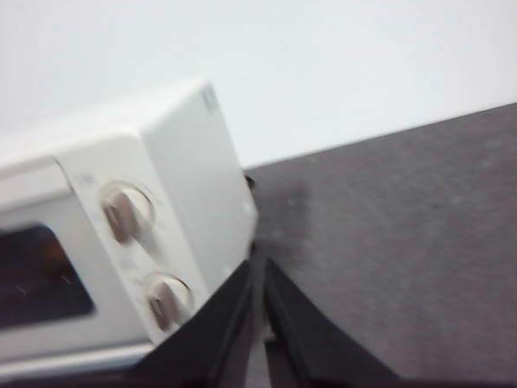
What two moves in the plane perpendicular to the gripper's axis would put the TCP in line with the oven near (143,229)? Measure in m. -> 0.079 metres left, 0.064 metres down
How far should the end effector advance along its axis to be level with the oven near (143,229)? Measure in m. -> 0.142 metres
